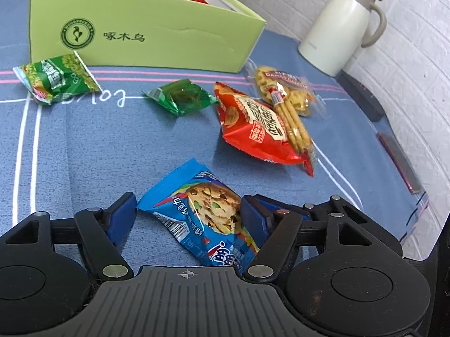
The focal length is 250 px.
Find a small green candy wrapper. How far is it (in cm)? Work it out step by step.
Pixel: (182, 96)
Opposite edges: (175, 81), (185, 114)
Size in the image = √((185 - 175)² + (114 - 81)²) = 34 px
Actual size ≈ 3.3 cm
Distance = focal length · actual size / size in the image = 250 · 3.3 / 34 = 24.3 cm
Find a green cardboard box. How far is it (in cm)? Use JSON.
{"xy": [146, 30], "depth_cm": 24.3}
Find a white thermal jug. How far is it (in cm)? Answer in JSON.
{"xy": [341, 27], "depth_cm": 45.8}
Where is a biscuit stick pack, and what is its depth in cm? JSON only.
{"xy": [292, 120], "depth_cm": 25.5}
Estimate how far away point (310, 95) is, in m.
0.328
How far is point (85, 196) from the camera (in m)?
0.155
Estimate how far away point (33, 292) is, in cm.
4.6
